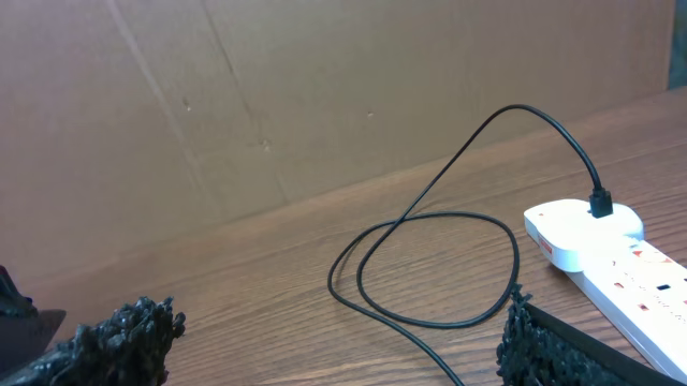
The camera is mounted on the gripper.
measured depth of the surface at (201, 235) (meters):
0.674
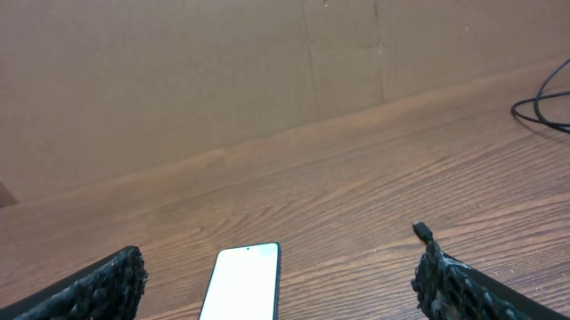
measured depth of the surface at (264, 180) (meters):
0.474
